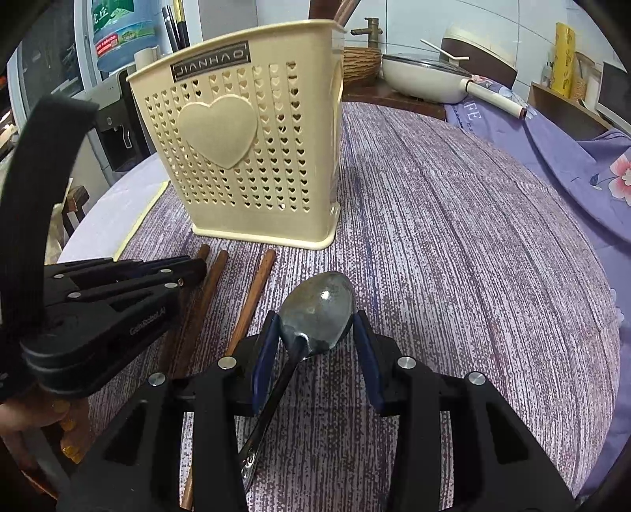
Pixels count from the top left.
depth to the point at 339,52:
102 millimetres.
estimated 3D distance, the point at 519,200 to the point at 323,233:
261 millimetres.
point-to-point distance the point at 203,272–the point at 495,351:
216 millimetres.
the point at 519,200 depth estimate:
221 millimetres.
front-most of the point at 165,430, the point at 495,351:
The point at 165,430.
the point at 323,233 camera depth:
181 millimetres.
